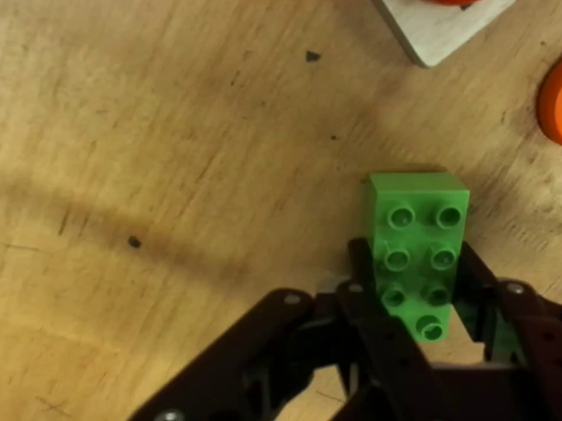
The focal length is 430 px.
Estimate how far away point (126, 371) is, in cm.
18.2
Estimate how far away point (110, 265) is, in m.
0.16
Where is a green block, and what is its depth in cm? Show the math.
Pixel: (417, 199)
Endpoints: (372, 256), (458, 257)
Size in the image = sqrt((458 - 372)^2 + (257 - 256)^2) = 86 px
True size ≈ 3.0 cm
Depth = focal length * true size / size in the image = 430 * 3.0 / 86 = 15.0 cm
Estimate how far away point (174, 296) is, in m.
0.17
